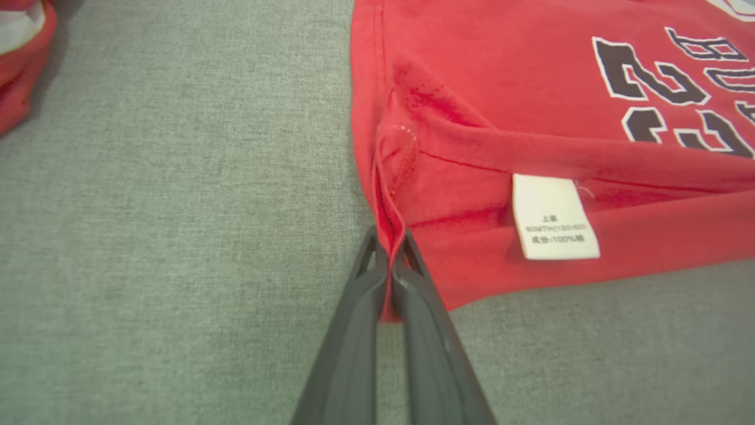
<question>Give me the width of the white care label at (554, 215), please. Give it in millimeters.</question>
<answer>28 millimeters</answer>
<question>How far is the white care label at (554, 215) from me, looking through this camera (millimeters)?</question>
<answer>109 millimeters</answer>
